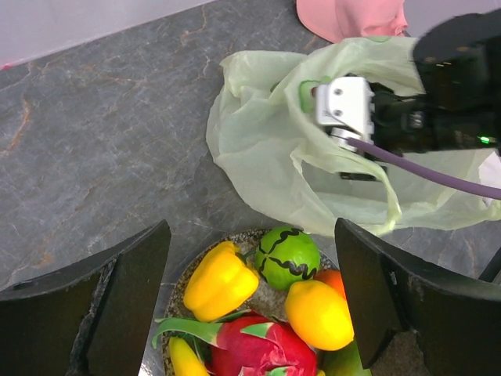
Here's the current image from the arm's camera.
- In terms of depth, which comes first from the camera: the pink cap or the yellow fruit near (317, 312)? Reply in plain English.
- That would be the yellow fruit.
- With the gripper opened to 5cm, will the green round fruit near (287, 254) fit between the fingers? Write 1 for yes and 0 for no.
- 0
